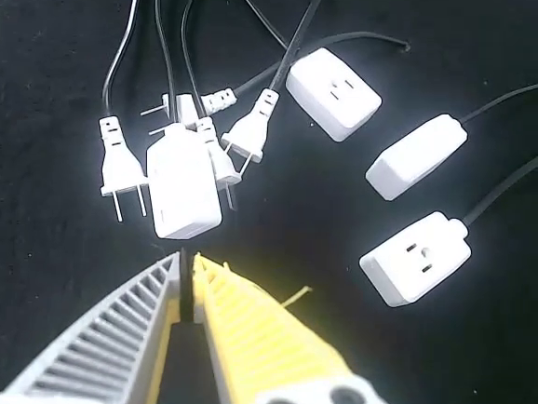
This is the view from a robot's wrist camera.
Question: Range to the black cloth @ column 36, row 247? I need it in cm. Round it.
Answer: 20 cm

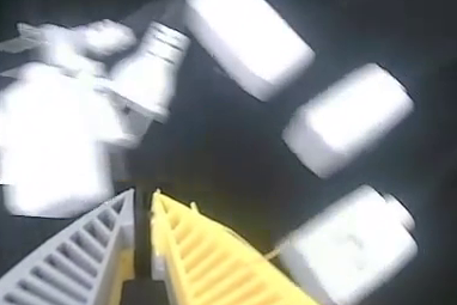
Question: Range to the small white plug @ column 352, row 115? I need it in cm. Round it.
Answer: 22 cm

